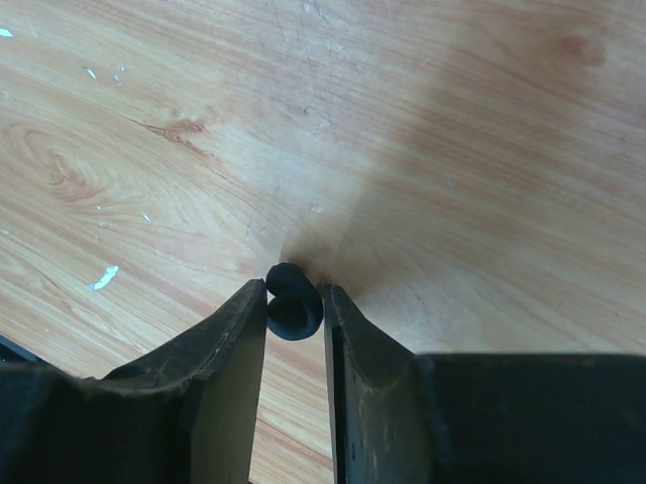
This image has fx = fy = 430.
The spot at pixel [325, 282] and the spot at pixel [586, 161]: which one is nearer to the camera?
=> The spot at pixel [586, 161]
The spot at pixel [50, 251] and the spot at pixel [583, 128]: which one is nearer to the camera?
=> The spot at pixel [583, 128]
The spot at pixel [615, 77] and the spot at pixel [434, 338]: which one is nearer to the camera?
=> The spot at pixel [615, 77]
